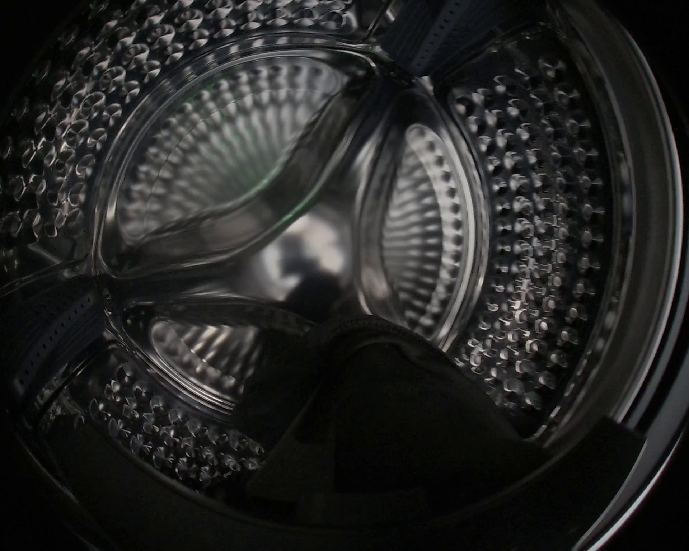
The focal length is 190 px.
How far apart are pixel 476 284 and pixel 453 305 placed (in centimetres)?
4.7

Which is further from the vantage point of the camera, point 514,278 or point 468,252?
point 468,252

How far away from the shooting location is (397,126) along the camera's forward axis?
0.558 ft

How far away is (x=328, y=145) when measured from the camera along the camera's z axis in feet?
0.473

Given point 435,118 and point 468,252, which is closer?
point 435,118

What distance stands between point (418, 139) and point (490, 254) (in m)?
0.187

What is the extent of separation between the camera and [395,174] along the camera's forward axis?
0.182 metres

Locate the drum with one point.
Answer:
(532, 236)

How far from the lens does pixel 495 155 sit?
166 mm

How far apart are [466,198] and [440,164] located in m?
0.063

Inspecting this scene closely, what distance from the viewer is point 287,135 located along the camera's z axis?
0.141 metres

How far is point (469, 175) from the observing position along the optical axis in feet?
0.702

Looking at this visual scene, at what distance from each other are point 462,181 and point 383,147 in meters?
0.140

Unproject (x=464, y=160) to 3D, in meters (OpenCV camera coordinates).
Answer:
(0.167, -0.159, 0.205)

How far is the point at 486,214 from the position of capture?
8.67 inches

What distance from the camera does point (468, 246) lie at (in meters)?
0.248

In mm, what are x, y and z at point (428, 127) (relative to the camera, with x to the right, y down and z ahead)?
(109, -192, 189)
